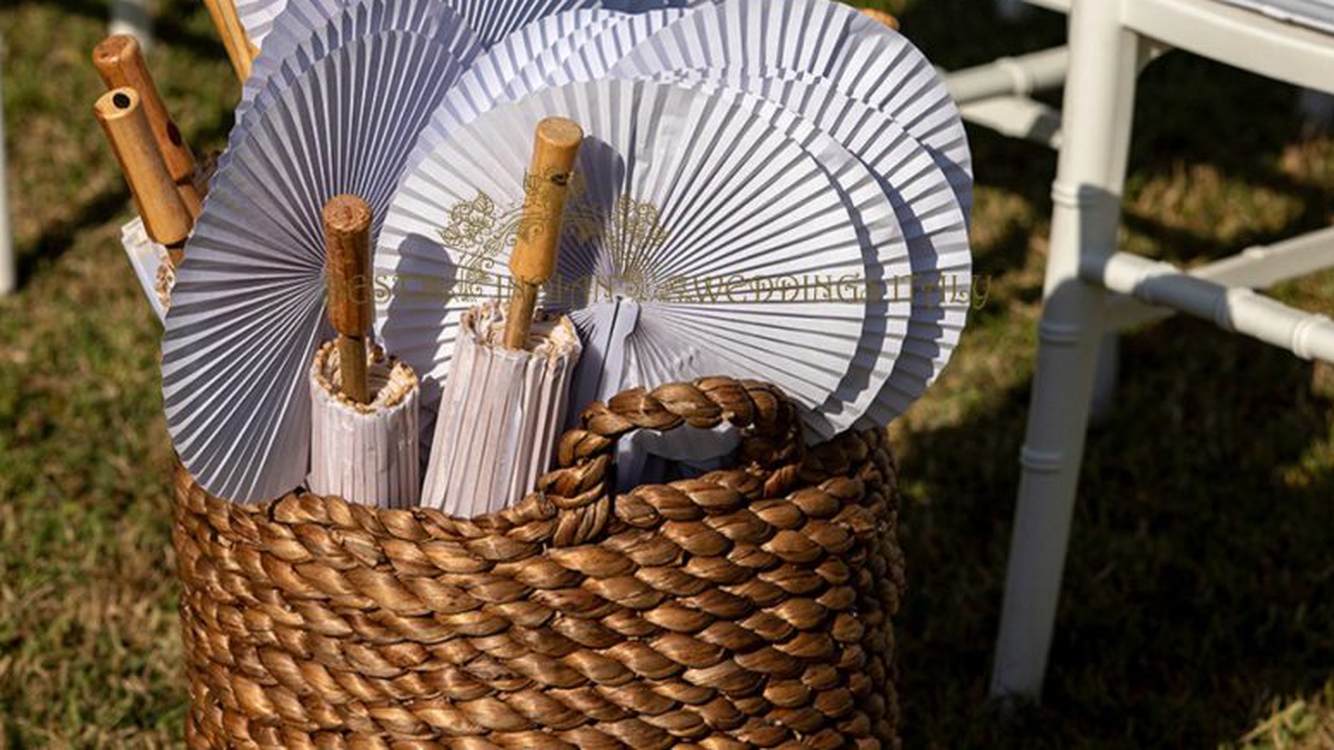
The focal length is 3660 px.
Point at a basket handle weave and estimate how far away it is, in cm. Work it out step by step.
Pixel: (668, 411)
Edges: (539, 485), (792, 408)
Size in the image = sqrt((792 - 539)^2 + (485 - 408)^2) = 264 px
Real size ≈ 12.3 cm
Distance from the camera = focal length * real size / size in the image = 3660 * 12.3 / 264 = 170.5 cm
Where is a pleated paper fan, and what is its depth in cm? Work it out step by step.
Pixel: (642, 238)
Edges: (389, 214), (864, 262)
Size in the image = sqrt((864 - 389)^2 + (262 - 214)^2) = 477 px
Real size ≈ 22.7 cm
Distance from the camera = focal length * real size / size in the image = 3660 * 22.7 / 477 = 174.2 cm
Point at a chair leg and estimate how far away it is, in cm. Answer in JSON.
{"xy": [1066, 322], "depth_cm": 232.4}
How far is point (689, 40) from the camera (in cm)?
176.0
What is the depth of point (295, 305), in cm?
174.4
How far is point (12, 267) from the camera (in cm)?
306.8
